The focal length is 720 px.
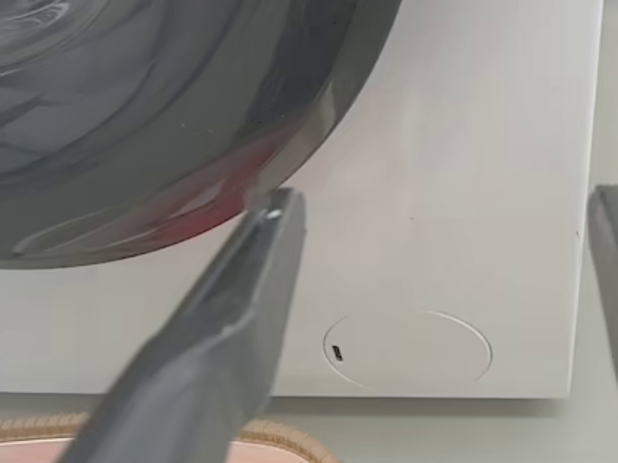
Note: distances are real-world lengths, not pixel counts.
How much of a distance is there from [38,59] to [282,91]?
4.66 inches

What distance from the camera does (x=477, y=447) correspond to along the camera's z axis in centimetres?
52.6

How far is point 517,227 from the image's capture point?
39.8 cm

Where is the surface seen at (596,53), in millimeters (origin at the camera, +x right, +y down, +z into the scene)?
(133, -84, 313)

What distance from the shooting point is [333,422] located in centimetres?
57.3

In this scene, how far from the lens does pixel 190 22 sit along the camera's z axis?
12.66 inches

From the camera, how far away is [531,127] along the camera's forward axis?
34.8 cm

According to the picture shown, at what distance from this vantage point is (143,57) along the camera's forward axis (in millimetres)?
338

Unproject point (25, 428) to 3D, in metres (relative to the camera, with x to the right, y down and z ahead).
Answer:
(-0.156, 0.111, 0.454)

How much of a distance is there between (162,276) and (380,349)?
0.15 m

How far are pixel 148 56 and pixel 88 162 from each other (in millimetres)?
67

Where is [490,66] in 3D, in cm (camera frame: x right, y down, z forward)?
(8.4, -7.9, 32.6)

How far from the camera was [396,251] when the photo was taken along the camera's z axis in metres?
0.43

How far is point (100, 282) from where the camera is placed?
496 millimetres

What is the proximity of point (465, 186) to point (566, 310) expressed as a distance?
125 mm

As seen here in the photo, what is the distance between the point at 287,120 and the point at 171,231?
10.3 cm

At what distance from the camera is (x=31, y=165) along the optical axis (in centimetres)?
38.4

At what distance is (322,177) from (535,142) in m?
0.12
